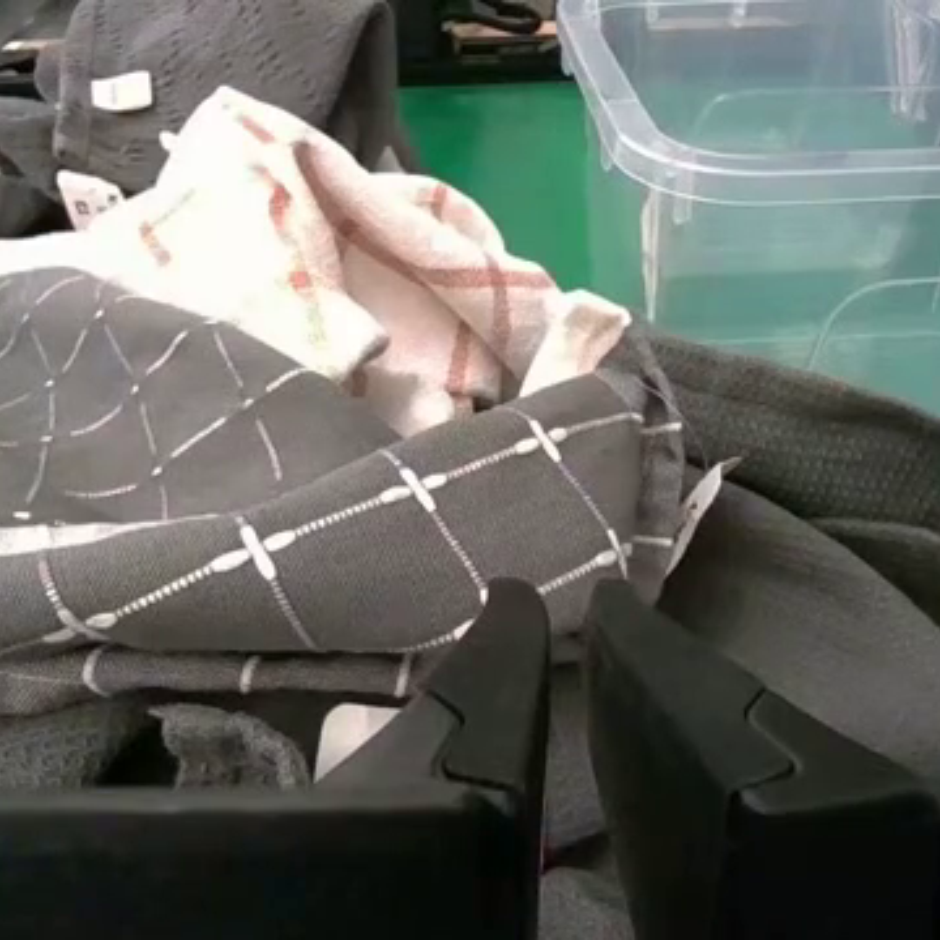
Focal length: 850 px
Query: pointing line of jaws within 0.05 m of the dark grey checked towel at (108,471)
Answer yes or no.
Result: No.
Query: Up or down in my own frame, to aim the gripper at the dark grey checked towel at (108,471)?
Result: Down.
